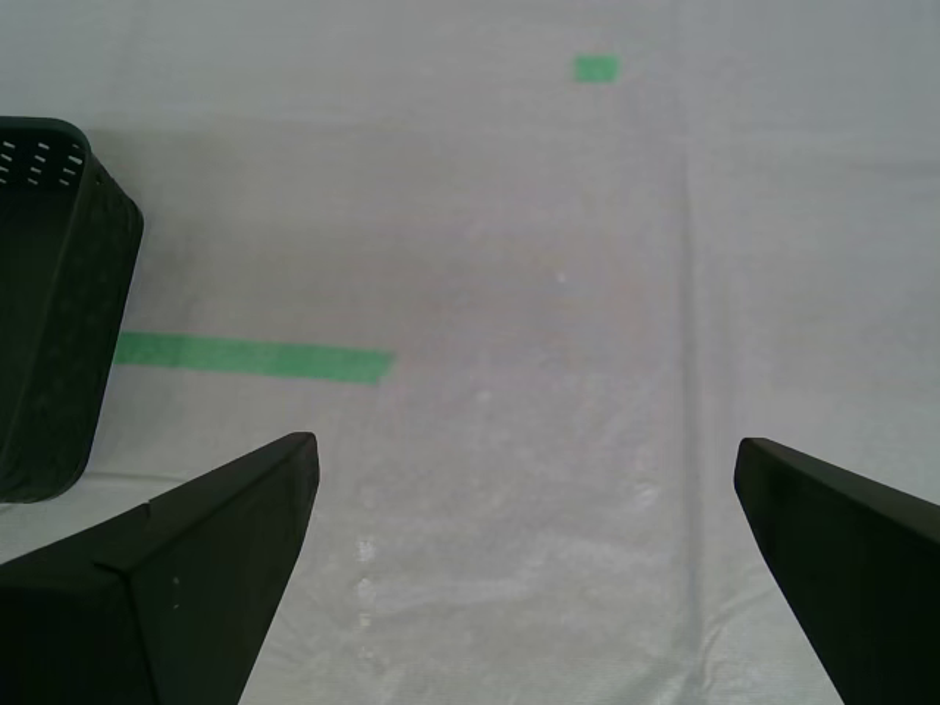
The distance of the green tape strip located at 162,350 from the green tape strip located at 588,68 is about 313 mm.
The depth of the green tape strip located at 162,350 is 313 mm.
